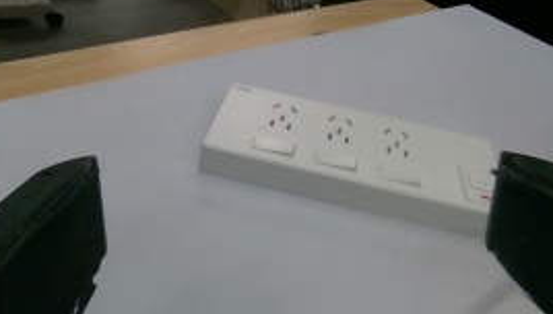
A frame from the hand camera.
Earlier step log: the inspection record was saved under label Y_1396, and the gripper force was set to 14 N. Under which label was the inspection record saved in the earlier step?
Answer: The inspection record was saved under the label Y_1396.
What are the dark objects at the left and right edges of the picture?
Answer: They are most likely the fingers of the gripper.
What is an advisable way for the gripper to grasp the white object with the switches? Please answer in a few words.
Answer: Across its narrow width.
If I'm looking through this camera, how far away is the spot at (225, 135)? (in m) Just the number.
Answer: 0.316
Depth reading at the power strip near (345, 153)? (in m) Just the number.
Answer: 0.324
What's the z-distance of the spot at (205, 304) from the camera? (in m) Just the number.
Answer: 0.244
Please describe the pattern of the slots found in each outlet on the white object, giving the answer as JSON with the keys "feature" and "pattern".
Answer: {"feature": "outlet slots", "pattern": "clusters of small dark slits"}
